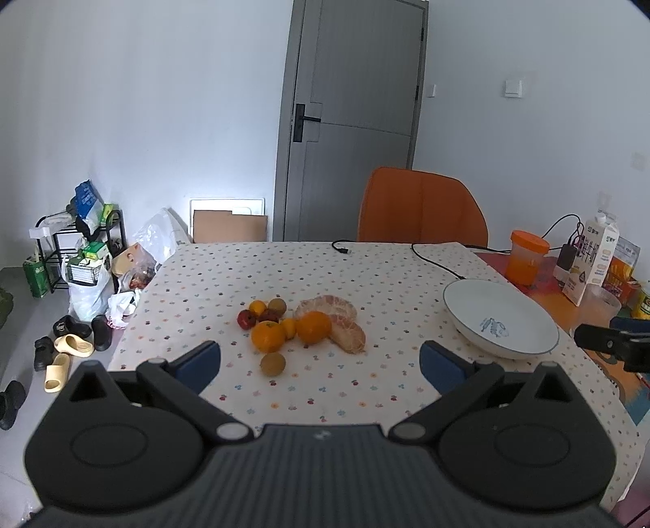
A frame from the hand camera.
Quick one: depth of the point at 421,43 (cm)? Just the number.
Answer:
148.6
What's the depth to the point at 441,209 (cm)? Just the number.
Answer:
94.2
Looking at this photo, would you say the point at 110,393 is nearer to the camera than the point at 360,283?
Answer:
yes
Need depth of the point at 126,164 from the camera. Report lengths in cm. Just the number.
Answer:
148.0
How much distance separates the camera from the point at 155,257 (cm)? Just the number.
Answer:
152.7
